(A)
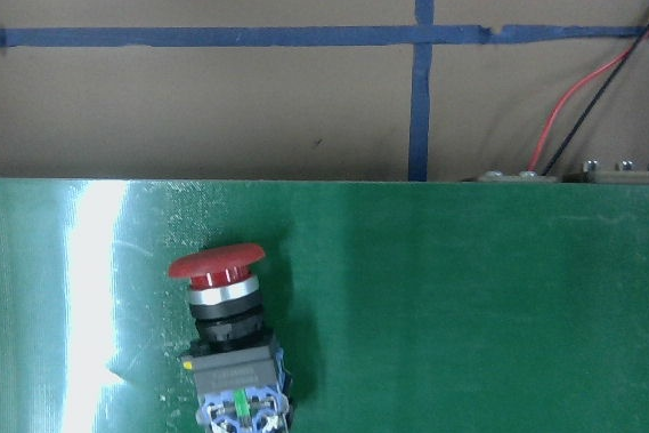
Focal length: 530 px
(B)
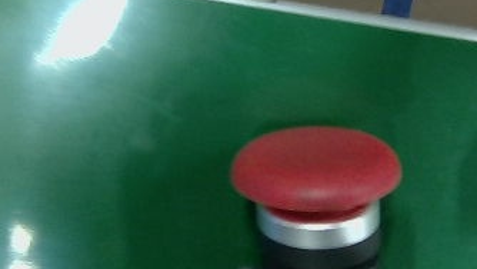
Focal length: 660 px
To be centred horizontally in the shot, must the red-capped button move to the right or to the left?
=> Left
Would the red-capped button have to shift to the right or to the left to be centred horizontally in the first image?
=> Right
